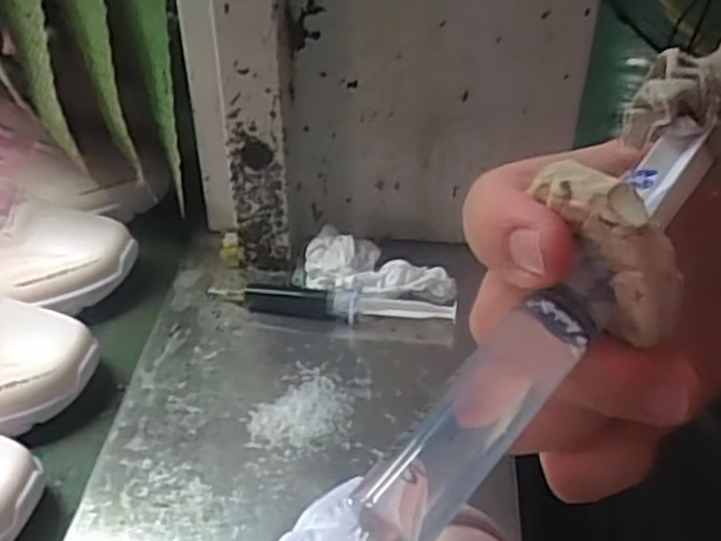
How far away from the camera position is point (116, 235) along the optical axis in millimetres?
588

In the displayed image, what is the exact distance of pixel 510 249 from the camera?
0.16 meters

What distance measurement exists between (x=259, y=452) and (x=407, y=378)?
0.343ft

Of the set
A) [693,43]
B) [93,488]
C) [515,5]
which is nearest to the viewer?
[93,488]

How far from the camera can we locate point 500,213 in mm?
164

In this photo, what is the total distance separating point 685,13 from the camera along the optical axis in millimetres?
974

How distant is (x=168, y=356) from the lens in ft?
1.71

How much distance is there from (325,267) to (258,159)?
88 millimetres

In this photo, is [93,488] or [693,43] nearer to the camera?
[93,488]

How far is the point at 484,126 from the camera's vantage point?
544 mm

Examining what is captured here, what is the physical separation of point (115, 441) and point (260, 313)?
13.1cm

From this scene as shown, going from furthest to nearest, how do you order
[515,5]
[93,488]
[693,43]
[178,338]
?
[693,43] → [178,338] → [515,5] → [93,488]

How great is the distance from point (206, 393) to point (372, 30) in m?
0.25

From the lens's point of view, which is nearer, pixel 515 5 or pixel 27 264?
pixel 515 5

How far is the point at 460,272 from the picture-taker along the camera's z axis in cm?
58.9

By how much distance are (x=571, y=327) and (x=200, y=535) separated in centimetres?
31.8

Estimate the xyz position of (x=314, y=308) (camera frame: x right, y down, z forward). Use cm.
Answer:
(-3.1, 2.6, 54.6)

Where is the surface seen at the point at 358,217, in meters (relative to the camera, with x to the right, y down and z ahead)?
(-0.001, -0.040, 0.603)

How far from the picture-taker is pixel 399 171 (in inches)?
22.45

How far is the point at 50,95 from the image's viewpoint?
0.56 meters

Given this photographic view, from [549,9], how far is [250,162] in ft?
0.69

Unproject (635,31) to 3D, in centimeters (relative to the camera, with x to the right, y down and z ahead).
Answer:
(32.5, -28.2, 94.8)

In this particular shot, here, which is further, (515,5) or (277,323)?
(277,323)
